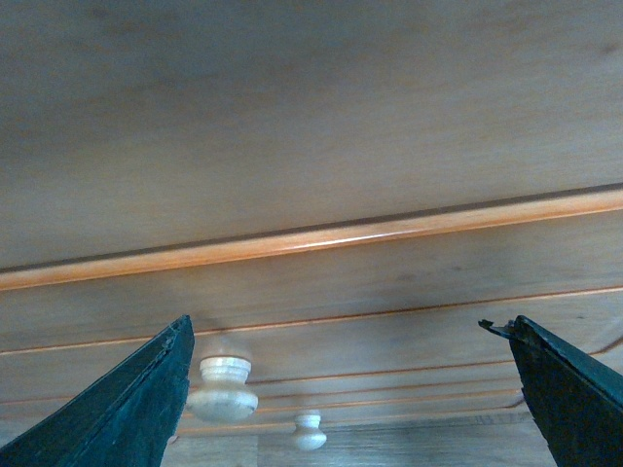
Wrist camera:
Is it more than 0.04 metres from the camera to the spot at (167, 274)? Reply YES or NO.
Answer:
YES.
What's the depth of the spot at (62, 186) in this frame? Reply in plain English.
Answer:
0.063 metres.
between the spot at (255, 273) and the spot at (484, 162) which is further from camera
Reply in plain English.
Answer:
My answer is the spot at (255, 273).
